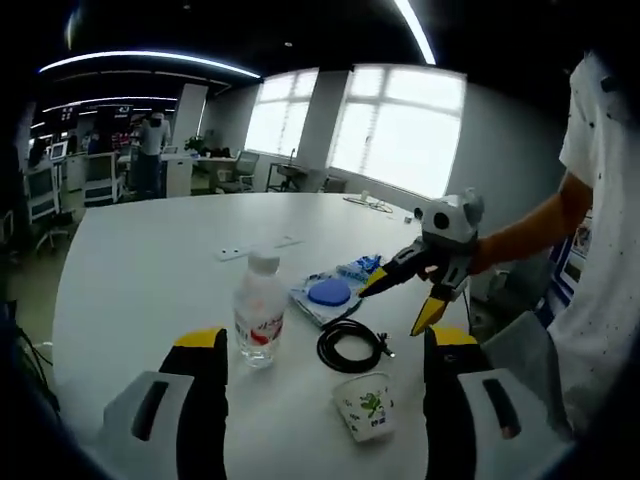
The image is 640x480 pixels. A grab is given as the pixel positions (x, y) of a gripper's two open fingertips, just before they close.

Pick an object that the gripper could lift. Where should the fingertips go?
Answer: [[223, 278], [299, 282]]

